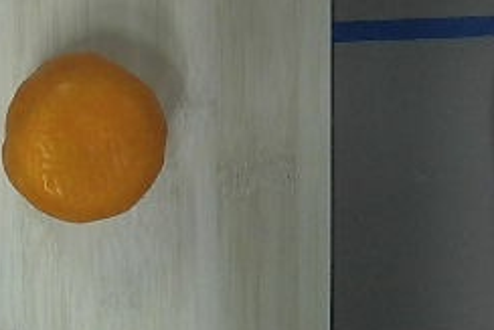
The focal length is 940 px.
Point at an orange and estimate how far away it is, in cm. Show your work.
Location: (84, 152)
Edges: (25, 197), (141, 81)
Span in the image = sqrt((141 - 25)^2 + (197 - 81)^2) = 164 px
Physical span ≈ 6.9 cm
Distance from the camera = focal length * physical span / span in the image = 940 * 6.9 / 164 = 39.5 cm
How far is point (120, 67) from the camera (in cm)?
41.2
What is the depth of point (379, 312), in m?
0.475
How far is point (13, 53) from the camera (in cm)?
44.8
